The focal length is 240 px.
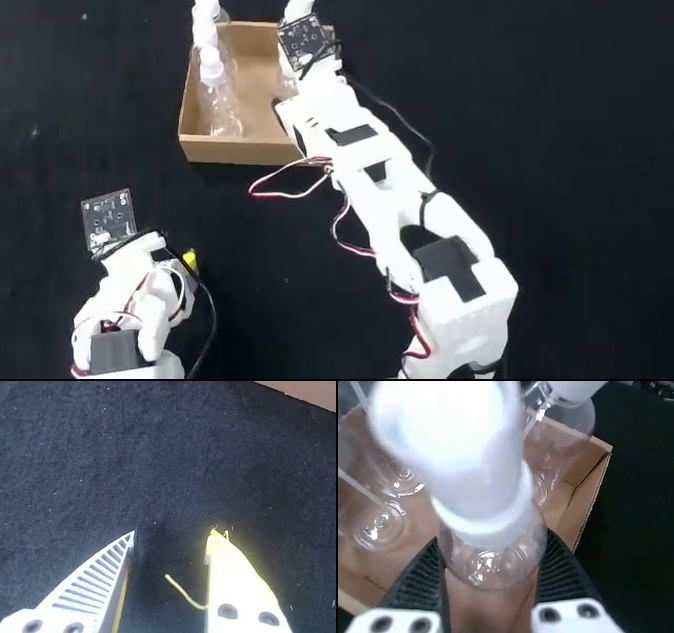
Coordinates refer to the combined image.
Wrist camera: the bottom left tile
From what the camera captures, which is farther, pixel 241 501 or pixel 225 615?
pixel 241 501

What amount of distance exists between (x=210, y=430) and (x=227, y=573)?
4.49 inches

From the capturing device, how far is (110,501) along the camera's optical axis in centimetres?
16.2

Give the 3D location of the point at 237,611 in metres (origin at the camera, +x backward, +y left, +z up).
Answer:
(-0.075, -0.024, -0.034)

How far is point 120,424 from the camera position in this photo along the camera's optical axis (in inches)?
6.87

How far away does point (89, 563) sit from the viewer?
0.112 meters

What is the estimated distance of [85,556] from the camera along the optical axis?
154mm

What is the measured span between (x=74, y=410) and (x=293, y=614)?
20.3cm

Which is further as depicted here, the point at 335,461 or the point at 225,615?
the point at 335,461

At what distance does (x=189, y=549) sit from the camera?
0.513 ft

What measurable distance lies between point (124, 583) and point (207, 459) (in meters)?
0.101

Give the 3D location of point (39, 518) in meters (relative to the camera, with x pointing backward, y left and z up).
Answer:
(-0.159, 0.081, -0.010)

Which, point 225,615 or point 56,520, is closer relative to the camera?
point 225,615

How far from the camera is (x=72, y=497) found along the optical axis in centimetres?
16.3

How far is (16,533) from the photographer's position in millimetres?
157

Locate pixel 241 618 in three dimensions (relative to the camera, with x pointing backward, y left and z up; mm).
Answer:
(-73, -24, -35)

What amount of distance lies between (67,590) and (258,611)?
7.2 cm

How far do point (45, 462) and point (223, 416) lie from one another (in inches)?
5.21

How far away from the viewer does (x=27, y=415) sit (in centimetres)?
17.5

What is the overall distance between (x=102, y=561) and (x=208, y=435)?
115 millimetres

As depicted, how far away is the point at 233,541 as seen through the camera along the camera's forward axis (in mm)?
158
